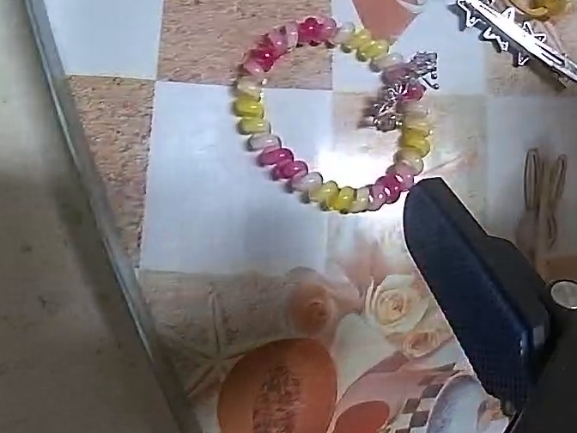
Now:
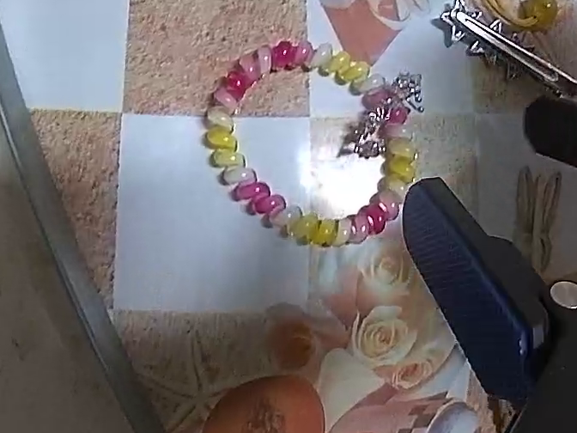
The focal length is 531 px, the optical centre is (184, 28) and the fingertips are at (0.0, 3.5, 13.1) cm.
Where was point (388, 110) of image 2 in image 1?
[406, 86]
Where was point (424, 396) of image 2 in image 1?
[433, 366]
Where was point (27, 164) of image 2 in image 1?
[67, 123]
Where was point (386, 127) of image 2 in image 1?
[404, 102]
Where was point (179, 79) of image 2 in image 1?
[211, 50]
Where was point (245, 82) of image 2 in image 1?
[273, 54]
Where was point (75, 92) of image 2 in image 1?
[112, 60]
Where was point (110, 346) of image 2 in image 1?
[136, 304]
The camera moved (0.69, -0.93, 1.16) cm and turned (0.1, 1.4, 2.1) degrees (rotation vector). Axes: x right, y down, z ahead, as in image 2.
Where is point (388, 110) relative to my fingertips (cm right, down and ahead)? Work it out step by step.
Same point in image 1: (406, 86)
Lens distortion: large, but it has little effect on this depth
Corrected for the turn = (406, 86) rotated by (-0.1, -1.4, -2.1) degrees = (393, 79)
Disparity in y = 79 - 110 = -31 px
Pixels from centre = 79 - 28 = 51 px
Depth = (focal length * move down - pixels from centre * move ahead) / disparity = (531 * (-0.93) - 51 * 1.16) / (-31) = (-493.83 - 59.16) / (-31) = -552.99 / (-31) = 17.8 cm
Right of the camera: about 7.3 cm
Down from the camera: about 2.9 cm
Offset = (right, down, depth) - fingertips = (7.3, 2.9, 17.8) - (0.0, 3.5, 13.1) = (7.3, -0.6, 4.7) cm
If I closed now, would that point be between the fingertips? no
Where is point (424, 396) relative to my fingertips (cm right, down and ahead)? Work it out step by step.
Same point in image 1: (433, 366)
Lens distortion: too large to triangulate
Depth by eye: about 14.0 cm
Right of the camera: about 8.5 cm
Down from the camera: about 13.0 cm
Offset = (right, down, depth) - fingertips = (8.5, 13.0, 14.0) - (0.0, 3.5, 13.1) = (8.5, 9.5, 0.9) cm
If I closed now, would that point be between the fingertips? no
